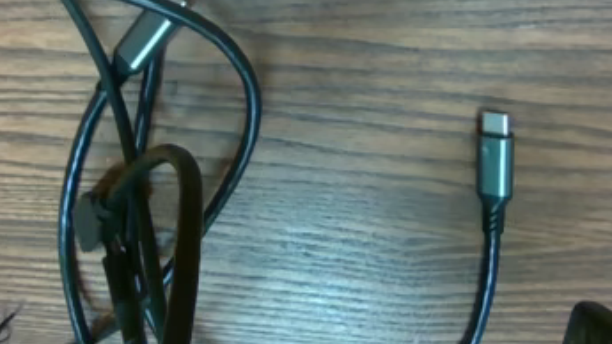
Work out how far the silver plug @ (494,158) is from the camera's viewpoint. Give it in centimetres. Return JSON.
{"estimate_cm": 18.5}

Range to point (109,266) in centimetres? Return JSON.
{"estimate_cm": 19.5}

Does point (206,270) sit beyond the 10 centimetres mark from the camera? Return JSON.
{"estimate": true}

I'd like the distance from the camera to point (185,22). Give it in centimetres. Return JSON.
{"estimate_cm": 16.9}

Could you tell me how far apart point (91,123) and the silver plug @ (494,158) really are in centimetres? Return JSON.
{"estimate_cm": 13.2}

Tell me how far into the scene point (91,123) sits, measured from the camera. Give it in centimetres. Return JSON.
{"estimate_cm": 18.9}

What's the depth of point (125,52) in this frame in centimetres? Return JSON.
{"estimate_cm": 17.7}

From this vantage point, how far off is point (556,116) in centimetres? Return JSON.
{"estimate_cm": 18.2}

